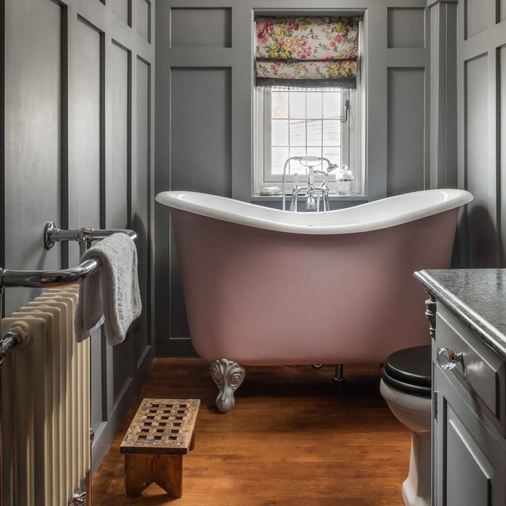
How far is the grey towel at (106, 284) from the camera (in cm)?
128.3
